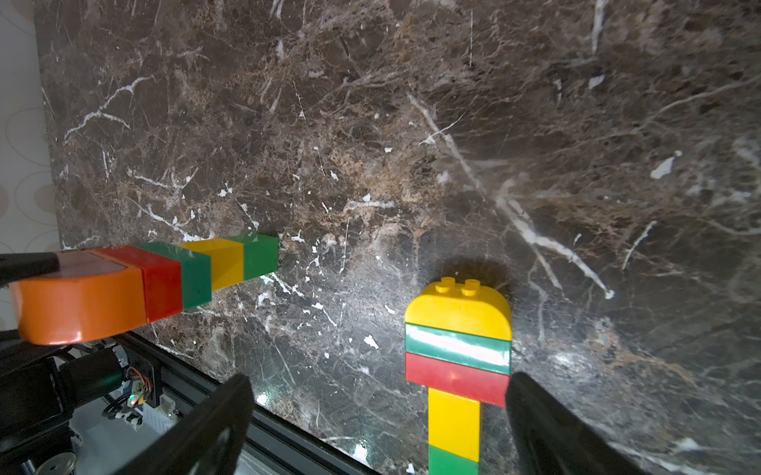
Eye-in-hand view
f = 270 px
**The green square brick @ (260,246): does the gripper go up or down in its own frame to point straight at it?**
In the gripper frame, pointing straight at the green square brick @ (260,246) requires the gripper to move down.

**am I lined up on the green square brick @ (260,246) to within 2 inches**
No.

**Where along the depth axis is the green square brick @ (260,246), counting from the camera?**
The green square brick @ (260,246) sits about 9.5 inches away.

